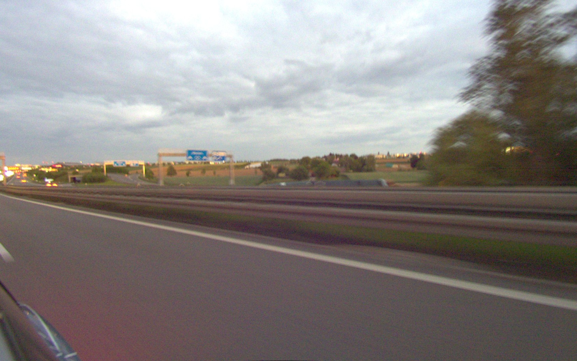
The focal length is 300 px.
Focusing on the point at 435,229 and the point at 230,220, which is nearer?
the point at 435,229

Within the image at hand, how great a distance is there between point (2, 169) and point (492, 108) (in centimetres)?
11131

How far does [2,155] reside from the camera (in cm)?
7690

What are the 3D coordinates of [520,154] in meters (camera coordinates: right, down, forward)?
(34.90, -3.59, 44.22)

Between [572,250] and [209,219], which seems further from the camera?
[209,219]

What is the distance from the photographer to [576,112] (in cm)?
4399

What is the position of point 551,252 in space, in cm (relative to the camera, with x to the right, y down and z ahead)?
(449, 120, 503)

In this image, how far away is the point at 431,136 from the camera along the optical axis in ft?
157

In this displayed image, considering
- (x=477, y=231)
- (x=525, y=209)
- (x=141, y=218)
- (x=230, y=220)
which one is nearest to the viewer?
(x=477, y=231)

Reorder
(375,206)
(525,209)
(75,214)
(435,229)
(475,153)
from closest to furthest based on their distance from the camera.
1. (435,229)
2. (525,209)
3. (375,206)
4. (75,214)
5. (475,153)

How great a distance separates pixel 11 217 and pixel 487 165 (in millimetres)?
47902

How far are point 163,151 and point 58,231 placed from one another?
2220 inches

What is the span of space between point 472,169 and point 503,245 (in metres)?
38.4

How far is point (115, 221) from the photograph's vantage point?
11.9 m

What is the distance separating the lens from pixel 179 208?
11.2m

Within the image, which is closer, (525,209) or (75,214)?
(525,209)

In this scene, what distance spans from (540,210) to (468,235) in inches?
118

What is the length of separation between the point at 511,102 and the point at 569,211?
1726 inches

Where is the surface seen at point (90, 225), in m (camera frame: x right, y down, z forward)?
(-7.12, 1.63, 11.02)

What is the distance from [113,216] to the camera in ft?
45.8

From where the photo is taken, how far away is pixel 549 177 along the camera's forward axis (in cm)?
4616

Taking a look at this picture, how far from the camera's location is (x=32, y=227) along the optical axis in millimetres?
10558

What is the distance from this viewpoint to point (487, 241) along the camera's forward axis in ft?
16.9
